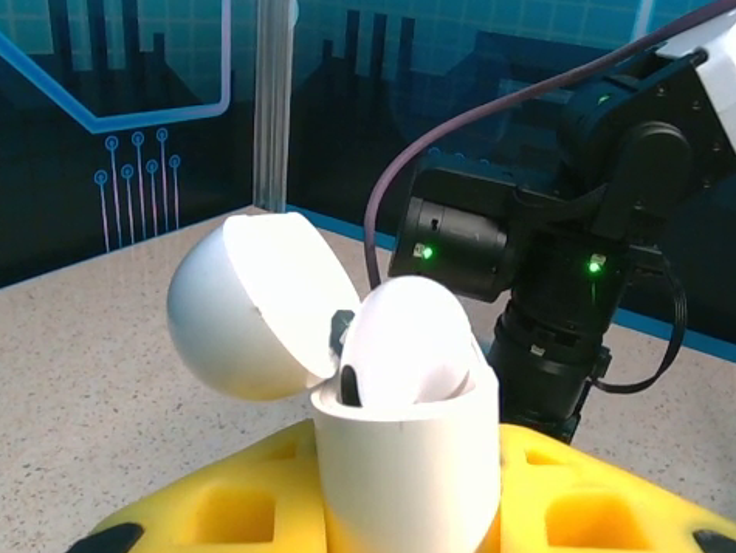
Question: I need to know which of pixel (735, 312) and pixel (44, 530) is farther from the camera.
Answer: It's pixel (735, 312).

Question: Camera-to-pixel (302, 59) range?
Answer: Roughly 87.5 cm from the viewpoint.

Question: Depth check: is pixel (643, 446) in front of pixel (84, 5) from the camera's point of view?
Answer: Yes.

Question: Checking: how far is pixel (84, 5) from pixel (104, 367)?
Answer: It comes to 39.5 cm.

Question: Straight-line distance, pixel (302, 59) to pixel (44, 530)?
Answer: My estimate is 68.7 cm.

Question: Along the viewing direction, how far away is pixel (104, 367)?
Answer: About 53.8 cm.

Question: How far away does pixel (439, 508) sit from the point where this was shot?
Answer: Estimated at 6.6 cm.

